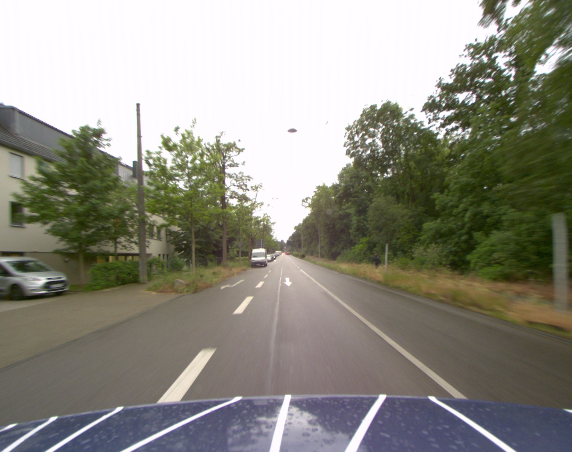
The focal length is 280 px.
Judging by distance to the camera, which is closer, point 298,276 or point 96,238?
point 96,238

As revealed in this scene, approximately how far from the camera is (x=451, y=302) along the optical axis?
8.55 meters

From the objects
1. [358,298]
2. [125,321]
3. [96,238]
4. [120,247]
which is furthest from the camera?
[120,247]

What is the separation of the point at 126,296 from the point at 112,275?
3128 mm

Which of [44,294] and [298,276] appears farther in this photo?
[298,276]

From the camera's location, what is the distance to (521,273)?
12.9 metres

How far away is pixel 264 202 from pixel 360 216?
1519cm

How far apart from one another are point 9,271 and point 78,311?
503cm

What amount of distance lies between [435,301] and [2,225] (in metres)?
21.7

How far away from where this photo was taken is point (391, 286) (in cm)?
1310

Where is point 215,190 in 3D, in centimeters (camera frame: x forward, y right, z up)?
(1672, -407, 201)

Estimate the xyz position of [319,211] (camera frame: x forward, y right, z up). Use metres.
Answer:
(71.69, 8.60, 3.37)

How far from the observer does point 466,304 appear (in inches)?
308

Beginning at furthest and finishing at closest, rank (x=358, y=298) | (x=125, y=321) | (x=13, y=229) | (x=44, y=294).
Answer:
(x=13, y=229)
(x=44, y=294)
(x=358, y=298)
(x=125, y=321)

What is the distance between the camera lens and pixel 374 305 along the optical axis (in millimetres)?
8963

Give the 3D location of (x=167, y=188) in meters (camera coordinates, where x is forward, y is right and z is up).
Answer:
(15.94, -6.58, 1.99)

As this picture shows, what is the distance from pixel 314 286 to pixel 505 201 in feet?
30.0

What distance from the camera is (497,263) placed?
16.4 m

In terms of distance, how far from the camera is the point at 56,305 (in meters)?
10.1

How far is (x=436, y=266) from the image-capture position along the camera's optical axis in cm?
1998

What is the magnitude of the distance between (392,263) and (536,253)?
1718cm

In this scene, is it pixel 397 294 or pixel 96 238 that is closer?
pixel 397 294

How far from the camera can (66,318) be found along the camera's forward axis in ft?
26.1
